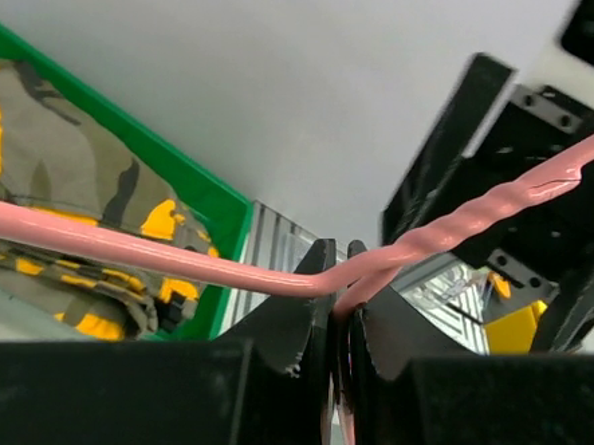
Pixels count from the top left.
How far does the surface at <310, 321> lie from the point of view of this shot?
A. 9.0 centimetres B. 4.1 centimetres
A
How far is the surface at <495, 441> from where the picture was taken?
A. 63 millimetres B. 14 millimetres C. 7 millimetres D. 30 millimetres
D
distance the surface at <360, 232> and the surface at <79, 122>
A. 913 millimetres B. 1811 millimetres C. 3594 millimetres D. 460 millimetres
D
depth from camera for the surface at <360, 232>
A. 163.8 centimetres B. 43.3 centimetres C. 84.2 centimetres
C
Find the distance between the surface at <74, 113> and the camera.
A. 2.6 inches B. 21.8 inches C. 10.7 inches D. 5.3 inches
B
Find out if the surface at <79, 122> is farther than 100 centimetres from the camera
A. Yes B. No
B
